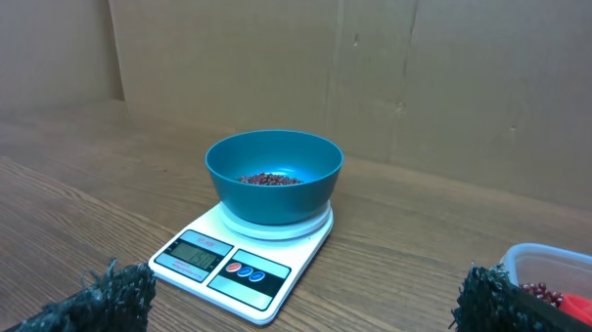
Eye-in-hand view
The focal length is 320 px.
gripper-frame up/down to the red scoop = down: 15.0 cm
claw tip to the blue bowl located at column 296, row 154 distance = 37.5 cm
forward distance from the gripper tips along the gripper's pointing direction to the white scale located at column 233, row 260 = 19.3 cm
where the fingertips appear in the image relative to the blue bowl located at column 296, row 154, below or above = below
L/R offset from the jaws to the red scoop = right: 23.3 cm
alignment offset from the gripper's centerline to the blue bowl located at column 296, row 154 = left: 2.2 cm and down: 10.7 cm
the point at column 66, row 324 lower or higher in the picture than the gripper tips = lower
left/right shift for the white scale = left: 8.4 cm
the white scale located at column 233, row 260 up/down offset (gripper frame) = down: 16.0 cm
